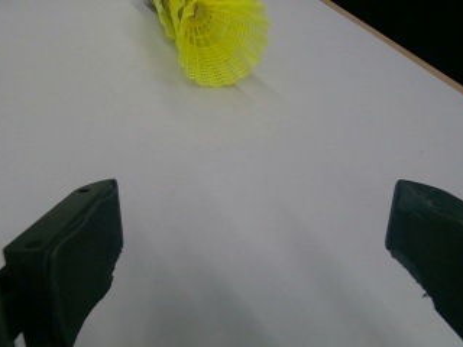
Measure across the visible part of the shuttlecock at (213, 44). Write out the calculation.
Physical span ≈ 6.3 cm
Edge pixels: (174, 44), (266, 44)
Span in pixels = 266 − 174 = 92 px
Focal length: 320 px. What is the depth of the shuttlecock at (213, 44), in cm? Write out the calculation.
Depth = focal length × physical span / span in pixels = 320 × 6.3 / 92 = 21.9 cm
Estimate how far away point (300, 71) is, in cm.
27.7
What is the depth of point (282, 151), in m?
0.200
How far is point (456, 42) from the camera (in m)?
1.330
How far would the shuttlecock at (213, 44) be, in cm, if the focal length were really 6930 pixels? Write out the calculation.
Depth = focal length × physical span / span in pixels = 6930 × 6.3 / 92 = 474.6 cm
